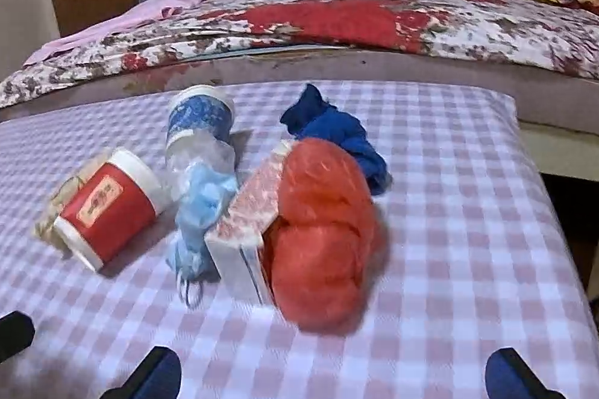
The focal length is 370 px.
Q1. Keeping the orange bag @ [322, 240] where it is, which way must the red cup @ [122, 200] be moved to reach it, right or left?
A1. Right.

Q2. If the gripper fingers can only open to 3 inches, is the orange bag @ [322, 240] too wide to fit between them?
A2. No.

